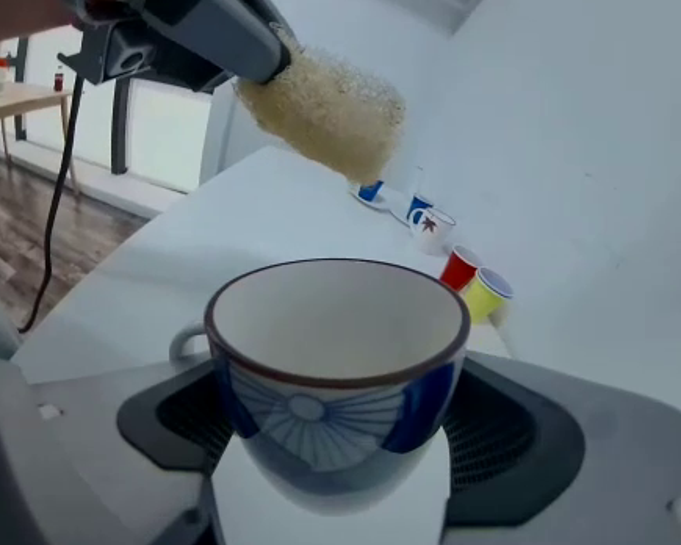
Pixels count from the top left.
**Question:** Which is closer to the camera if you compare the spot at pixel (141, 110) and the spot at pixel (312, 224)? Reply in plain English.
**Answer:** Weighing the spot at pixel (141, 110) against the spot at pixel (312, 224) for camera distance, the nearer is the spot at pixel (312, 224).

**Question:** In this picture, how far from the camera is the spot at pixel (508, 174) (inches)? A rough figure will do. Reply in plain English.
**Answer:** The camera depth at the spot at pixel (508, 174) is 17in.

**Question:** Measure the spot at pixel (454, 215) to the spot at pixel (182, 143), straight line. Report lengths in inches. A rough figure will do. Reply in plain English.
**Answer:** The direct distance between the spot at pixel (454, 215) and the spot at pixel (182, 143) works out to 69in.

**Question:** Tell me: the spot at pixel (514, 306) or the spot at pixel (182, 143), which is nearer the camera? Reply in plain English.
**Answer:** Comparing the spot at pixel (514, 306) with the spot at pixel (182, 143), the nearer to the camera is the spot at pixel (514, 306).

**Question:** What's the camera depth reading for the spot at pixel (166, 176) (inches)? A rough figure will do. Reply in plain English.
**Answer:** The estimated depth of the spot at pixel (166, 176) from the camera is 56in.

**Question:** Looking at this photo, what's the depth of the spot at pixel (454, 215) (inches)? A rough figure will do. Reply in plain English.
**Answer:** Relative to the camera, the spot at pixel (454, 215) sits at a depth of 24in.

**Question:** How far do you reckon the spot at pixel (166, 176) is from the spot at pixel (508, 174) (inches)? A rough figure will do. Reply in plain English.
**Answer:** In the real scene, the spot at pixel (166, 176) and the spot at pixel (508, 174) are separated by 80in, point to point.

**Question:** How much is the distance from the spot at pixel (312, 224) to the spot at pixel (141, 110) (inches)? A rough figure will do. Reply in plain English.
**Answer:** distance from the spot at pixel (312, 224) to the spot at pixel (141, 110) is roughly 73in

